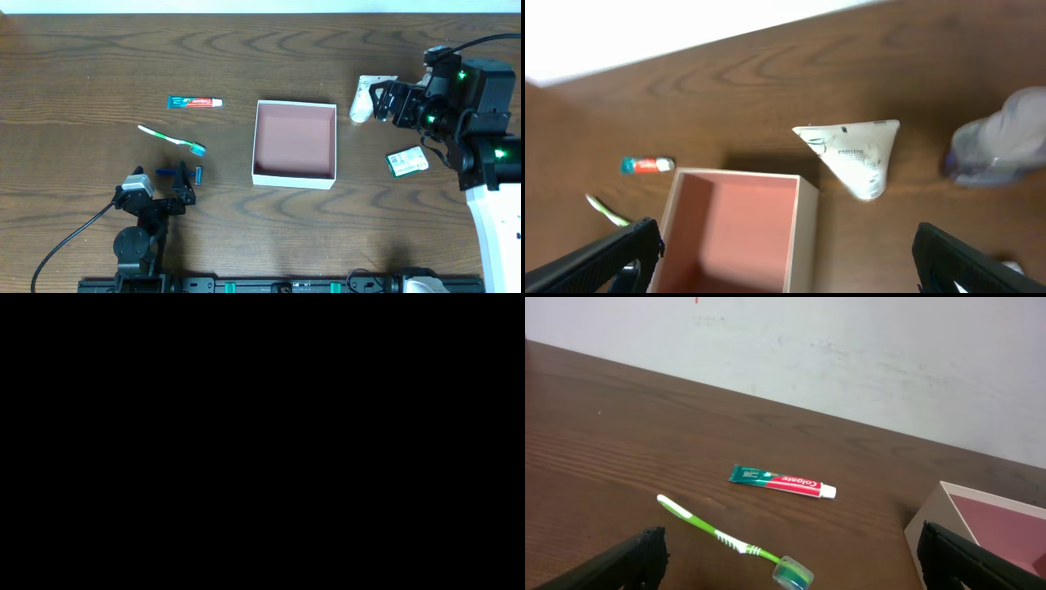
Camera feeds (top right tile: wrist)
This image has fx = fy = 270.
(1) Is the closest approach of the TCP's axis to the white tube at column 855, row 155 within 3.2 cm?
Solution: No.
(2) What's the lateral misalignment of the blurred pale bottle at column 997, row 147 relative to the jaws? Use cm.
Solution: 18.2 cm right.
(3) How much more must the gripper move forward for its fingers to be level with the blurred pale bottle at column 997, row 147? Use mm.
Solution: Approximately 132 mm.
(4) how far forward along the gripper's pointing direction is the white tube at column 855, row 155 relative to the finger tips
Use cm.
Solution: Approximately 12.6 cm.
